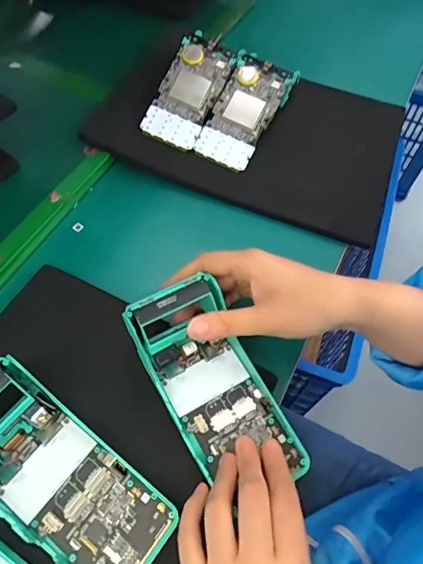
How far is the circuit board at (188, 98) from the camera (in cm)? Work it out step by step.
Opposite edges: (214, 41), (163, 142)
Actual size ≈ 13.4 cm
Size in pixels = √((214 − 163)² + (142 − 41)²) = 113 px
Focal length ≈ 420 px
Distance from the camera = focal length × actual size / size in pixels = 420 × 13.4 / 113 = 49.8 cm
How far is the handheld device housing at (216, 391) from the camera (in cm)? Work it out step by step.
Opposite edges: (189, 277), (295, 480)
Actual size ≈ 17.3 cm
Size in pixels = √((295 − 189)² + (480 − 277)²) = 229 px
Distance from the camera = focal length × actual size / size in pixels = 420 × 17.3 / 229 = 31.7 cm
